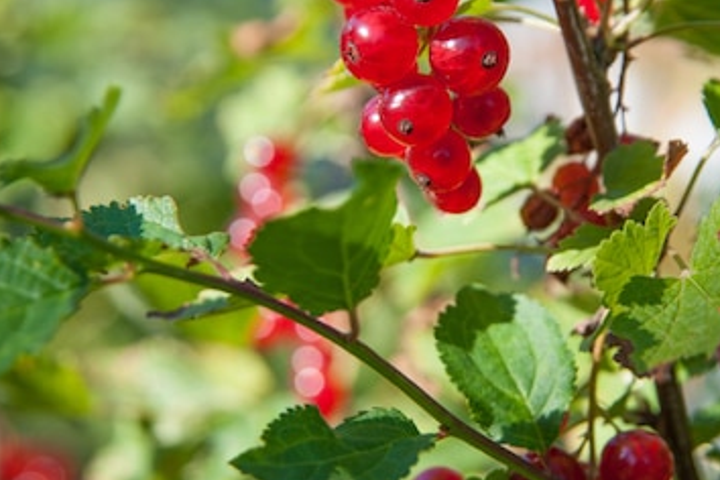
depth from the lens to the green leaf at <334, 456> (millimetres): 237
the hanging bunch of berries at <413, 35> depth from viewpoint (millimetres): 247
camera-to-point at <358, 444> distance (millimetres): 238
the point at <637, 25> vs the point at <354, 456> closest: point at <354, 456>
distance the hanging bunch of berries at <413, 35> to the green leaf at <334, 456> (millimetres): 48
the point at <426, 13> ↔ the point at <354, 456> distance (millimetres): 49
